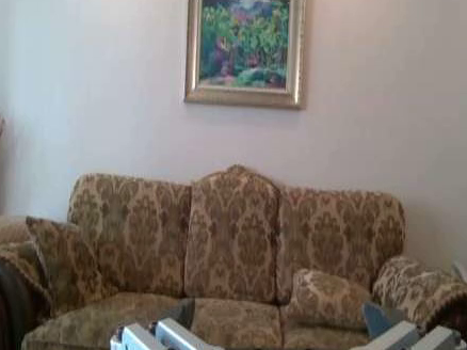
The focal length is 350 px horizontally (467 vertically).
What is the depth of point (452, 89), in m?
2.29
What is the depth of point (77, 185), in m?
2.11
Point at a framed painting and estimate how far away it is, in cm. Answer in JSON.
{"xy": [246, 21], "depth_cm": 234.1}
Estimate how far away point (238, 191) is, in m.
2.09
